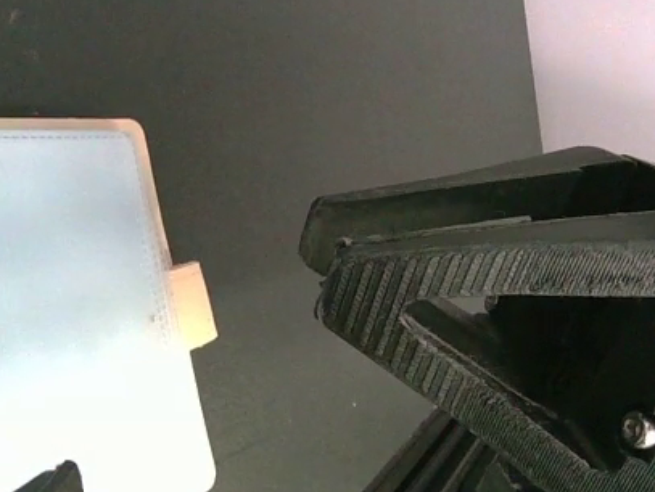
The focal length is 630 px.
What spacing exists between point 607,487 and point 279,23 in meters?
0.19

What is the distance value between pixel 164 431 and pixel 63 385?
0.03 metres

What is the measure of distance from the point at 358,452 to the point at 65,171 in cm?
17.4

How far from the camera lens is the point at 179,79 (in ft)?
0.62

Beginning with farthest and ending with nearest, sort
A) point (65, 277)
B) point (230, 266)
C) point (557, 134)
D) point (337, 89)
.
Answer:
1. point (557, 134)
2. point (337, 89)
3. point (230, 266)
4. point (65, 277)

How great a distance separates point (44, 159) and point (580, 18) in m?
0.63

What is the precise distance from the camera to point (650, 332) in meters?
0.12

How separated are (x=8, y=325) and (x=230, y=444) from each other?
0.09 meters

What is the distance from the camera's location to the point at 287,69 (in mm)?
240

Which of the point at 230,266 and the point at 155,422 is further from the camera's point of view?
the point at 230,266

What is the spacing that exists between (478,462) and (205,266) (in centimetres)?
25.5

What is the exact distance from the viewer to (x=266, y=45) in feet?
0.76

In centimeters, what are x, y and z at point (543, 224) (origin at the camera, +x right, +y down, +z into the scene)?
(3.9, -0.4, 11.7)

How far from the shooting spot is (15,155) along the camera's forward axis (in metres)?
0.13

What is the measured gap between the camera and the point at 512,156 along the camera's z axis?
20.49 inches

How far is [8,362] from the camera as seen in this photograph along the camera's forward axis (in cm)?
12.5

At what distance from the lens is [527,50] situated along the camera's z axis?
597 millimetres

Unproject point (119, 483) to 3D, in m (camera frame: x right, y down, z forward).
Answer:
(-0.050, 0.057, 0.144)

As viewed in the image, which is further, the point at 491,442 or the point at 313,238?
the point at 313,238

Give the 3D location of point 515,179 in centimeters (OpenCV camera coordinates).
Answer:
(4.2, -1.5, 14.8)

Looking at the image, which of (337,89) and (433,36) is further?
(433,36)

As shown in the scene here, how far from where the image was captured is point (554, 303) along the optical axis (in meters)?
0.15

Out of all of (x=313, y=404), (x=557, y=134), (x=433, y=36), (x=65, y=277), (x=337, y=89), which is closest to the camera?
(x=65, y=277)
